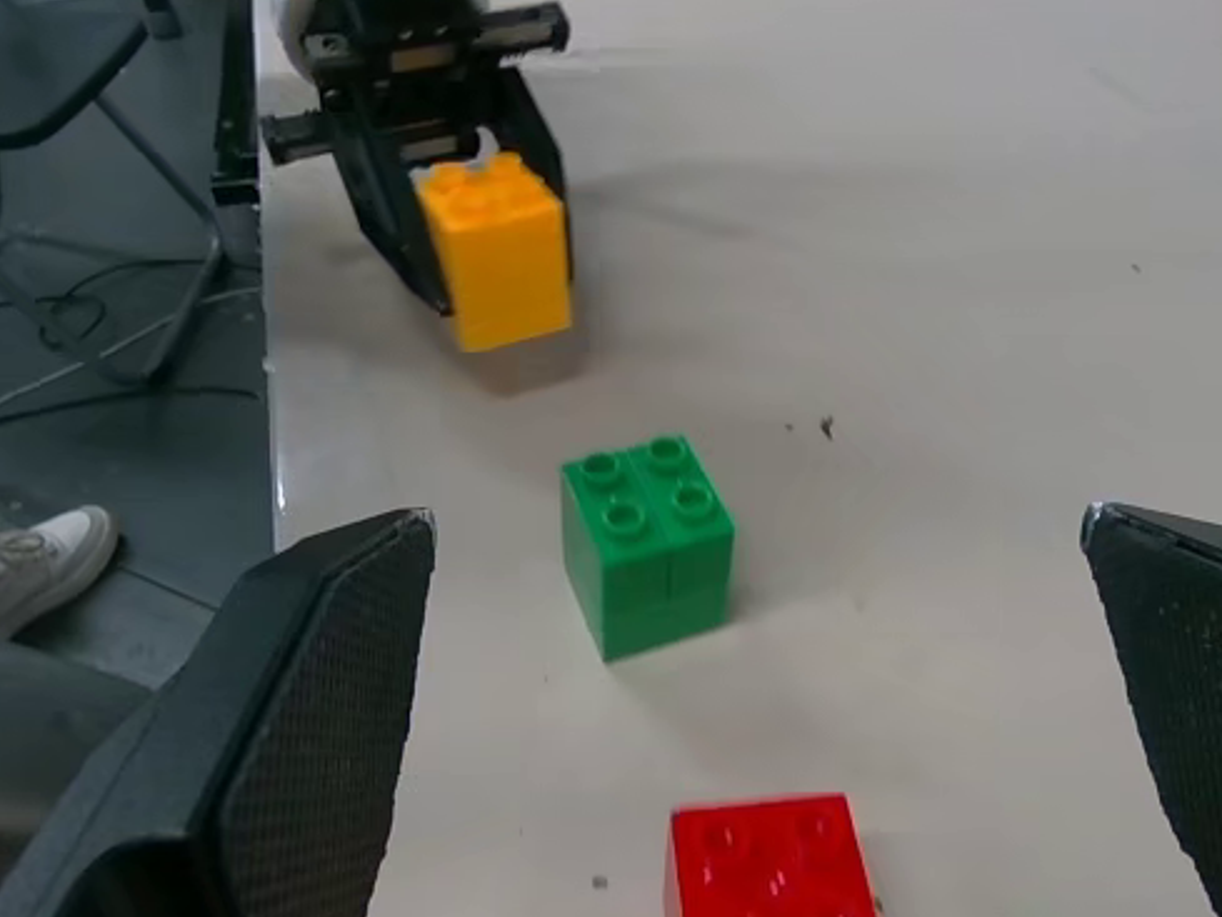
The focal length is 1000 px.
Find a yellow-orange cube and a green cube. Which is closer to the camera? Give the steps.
Yellow-orange cube: at (498, 248), depth ≈ 25.2 cm
Green cube: at (650, 538), depth ≈ 20.6 cm
Comparison: 20.6 < 25.2
Answer: green cube
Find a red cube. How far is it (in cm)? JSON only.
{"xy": [775, 908], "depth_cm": 15.3}
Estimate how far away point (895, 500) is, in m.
0.260
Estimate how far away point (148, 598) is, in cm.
113.8
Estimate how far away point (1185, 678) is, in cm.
8.4
